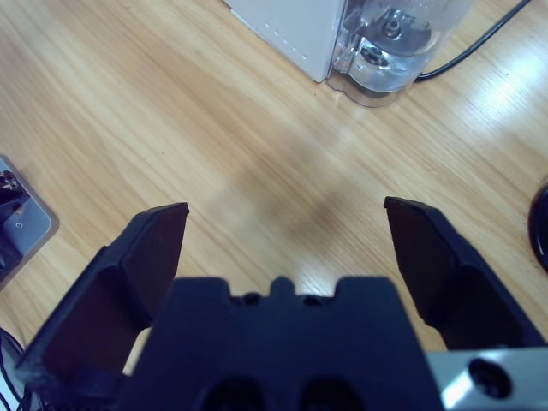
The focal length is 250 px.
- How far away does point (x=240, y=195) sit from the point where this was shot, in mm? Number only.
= 240
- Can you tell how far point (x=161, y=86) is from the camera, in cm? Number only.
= 25.5
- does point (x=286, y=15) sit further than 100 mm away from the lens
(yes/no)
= yes
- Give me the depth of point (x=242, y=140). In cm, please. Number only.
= 24.7
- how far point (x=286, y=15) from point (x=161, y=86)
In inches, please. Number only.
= 5.4
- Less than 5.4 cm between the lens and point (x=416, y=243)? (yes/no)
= no
